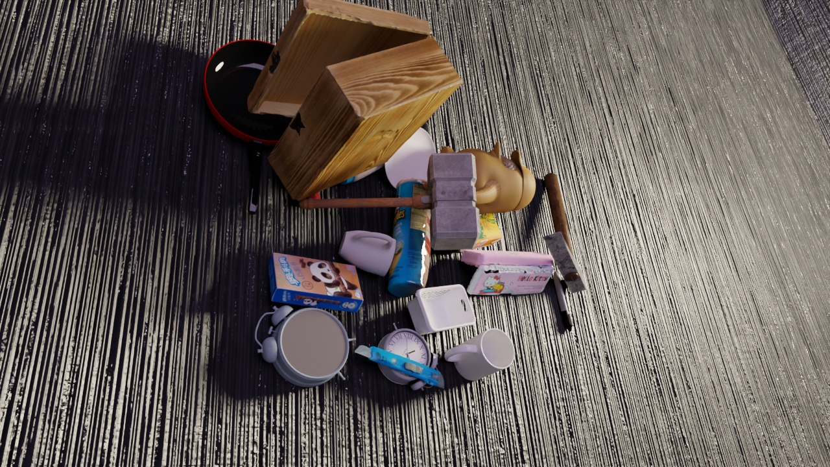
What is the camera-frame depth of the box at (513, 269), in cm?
122.3
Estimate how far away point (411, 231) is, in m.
1.096
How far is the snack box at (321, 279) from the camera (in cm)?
100.1
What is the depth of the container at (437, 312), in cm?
109.4
